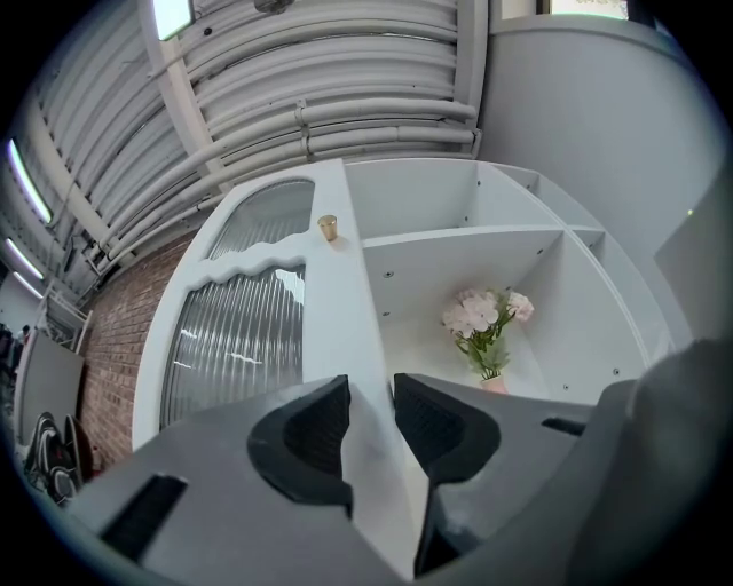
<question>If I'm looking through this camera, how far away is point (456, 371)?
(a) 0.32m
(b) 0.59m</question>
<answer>a</answer>
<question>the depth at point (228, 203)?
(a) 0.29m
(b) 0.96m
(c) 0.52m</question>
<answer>a</answer>
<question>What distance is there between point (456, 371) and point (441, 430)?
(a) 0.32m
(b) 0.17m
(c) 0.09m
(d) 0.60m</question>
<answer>a</answer>
